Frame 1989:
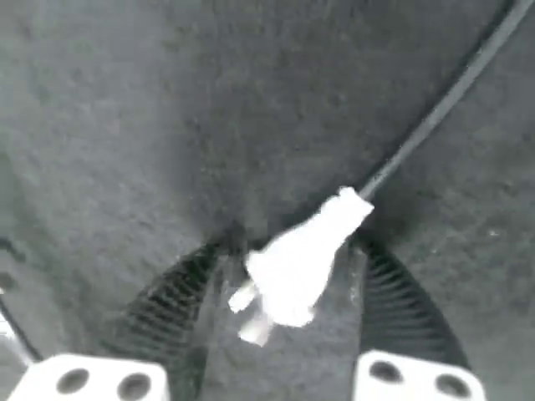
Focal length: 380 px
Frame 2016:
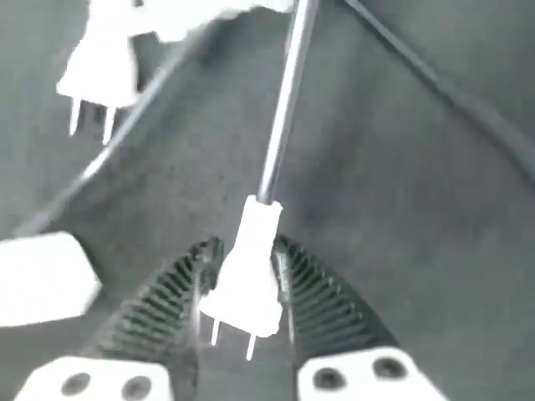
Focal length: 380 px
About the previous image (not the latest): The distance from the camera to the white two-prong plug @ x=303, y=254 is 10.9cm.
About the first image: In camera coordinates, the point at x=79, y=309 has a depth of 13.6cm.
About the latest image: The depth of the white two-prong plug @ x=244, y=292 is 11.6cm.
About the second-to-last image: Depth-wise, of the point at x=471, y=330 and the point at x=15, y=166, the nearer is the point at x=15, y=166.
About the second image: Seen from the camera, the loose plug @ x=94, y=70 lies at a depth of 12.4cm.
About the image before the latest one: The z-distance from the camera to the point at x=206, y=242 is 11.9cm.
